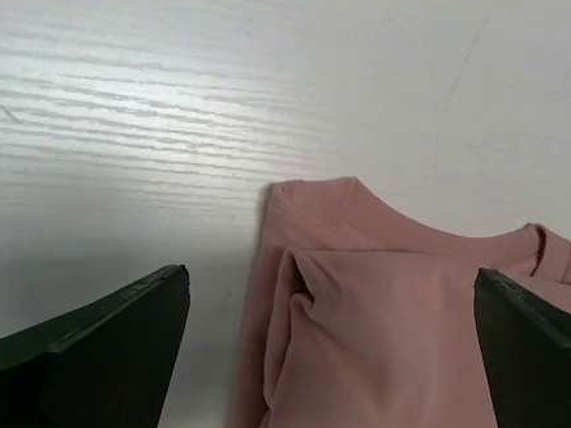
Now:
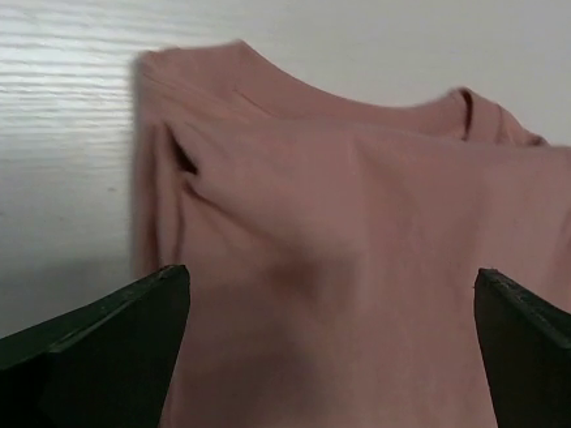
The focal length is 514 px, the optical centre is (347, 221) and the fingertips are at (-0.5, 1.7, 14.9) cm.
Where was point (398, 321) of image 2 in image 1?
out of view
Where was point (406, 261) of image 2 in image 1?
[468, 383]
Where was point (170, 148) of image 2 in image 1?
[289, 271]
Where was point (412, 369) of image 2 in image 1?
out of view
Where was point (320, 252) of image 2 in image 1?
[398, 373]
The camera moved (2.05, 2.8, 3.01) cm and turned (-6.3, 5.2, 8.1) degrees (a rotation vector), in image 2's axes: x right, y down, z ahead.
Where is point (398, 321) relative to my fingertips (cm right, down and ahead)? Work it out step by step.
In image 1: out of view, so can't triangulate
Estimated depth ≈ 25.9 cm
Right of the camera = (x - centre x) · depth / focal length = (398 - 347) · 25.9 / 514 = 2.6 cm
Down from the camera = (y - centre y) · depth / focal length = (321 - 221) · 25.9 / 514 = 5.0 cm
Offset = (right, down, depth) - fingertips = (2.6, 5.0, 25.9) - (-0.5, 1.7, 14.9) = (3.1, 3.3, 11.0) cm
Is that point where the fingertips would close? no
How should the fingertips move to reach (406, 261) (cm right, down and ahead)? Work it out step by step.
In image 1: (468, 383)
Lens distortion: small
Corrected for the turn = (468, 383) rotated by (6.3, -5.2, -8.1) degrees = (434, 306)
Shift in y = 306 - 261 = 45 px
Pixels from centre = 306 - 221 = 85 px
Depth = (focal length · move down - pixels from centre · move ahead) / shift = (514 · 2.8 - 85 · 3.01) / 45 = (1439.2 - 255.85) / 45 = 1183.35 / 45 = 26.3 cm
Right of the camera = (x - centre x) · depth / focal length = (406 - 347) · 26.3 / 514 = 3.0 cm
Down from the camera = (y - centre y) · depth / focal length = (261 - 221) · 26.3 / 514 = 2.0 cm
Offset = (right, down, depth) - fingertips = (3.0, 2.0, 26.3) - (-0.5, 1.7, 14.9) = (3.5, 0.3, 11.4) cm
Is that point where the fingertips would close? no
